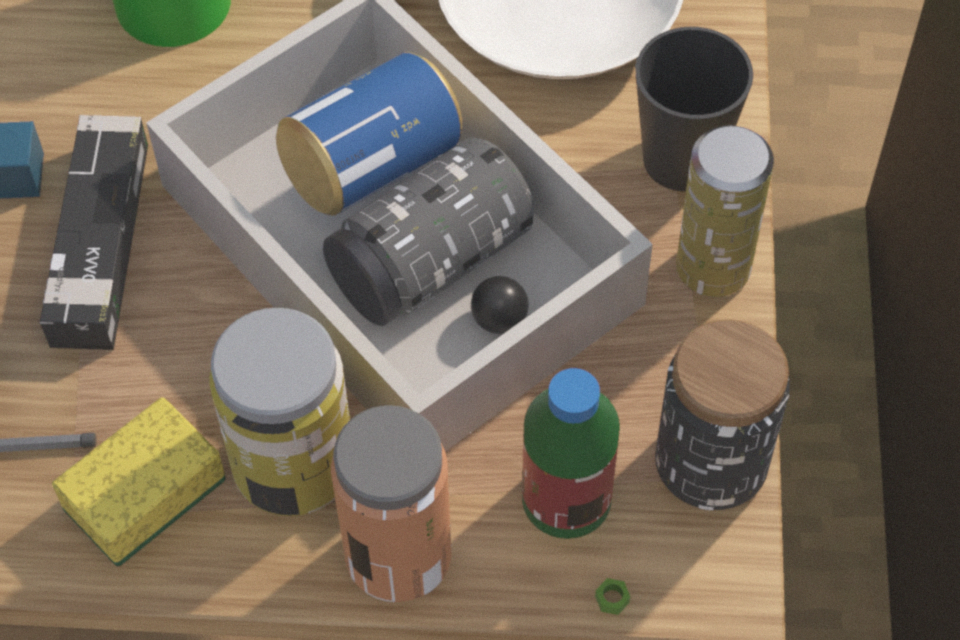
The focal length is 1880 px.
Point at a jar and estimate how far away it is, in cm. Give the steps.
Position in the image: (429, 231)
Opposite edges: (341, 290), (519, 172)
Size in pixels = √((519 - 341)² + (290 - 172)²) = 214 px
Physical size ≈ 14.6 cm
Depth = focal length × physical size / size in pixels = 1880 × 14.6 / 214 = 128.3 cm
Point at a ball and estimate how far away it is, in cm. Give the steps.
Position in the image: (499, 304)
Opposite edges: (478, 324), (519, 284)
Size in pixels = √((519 - 478)² + (324 - 284)²) = 57 px
Physical size ≈ 3.8 cm
Depth = focal length × physical size / size in pixels = 1880 × 3.8 / 57 = 125.3 cm
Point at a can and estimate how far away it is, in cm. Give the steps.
Position in the image: (369, 133)
Opposite edges: (289, 178), (449, 86)
Size in pixels = √((449 - 289)² + (178 - 86)²) = 185 px
Physical size ≈ 12.5 cm
Depth = focal length × physical size / size in pixels = 1880 × 12.5 / 185 = 127.0 cm
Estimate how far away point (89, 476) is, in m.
1.198
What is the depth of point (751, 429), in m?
1.134
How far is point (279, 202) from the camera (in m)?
1.353
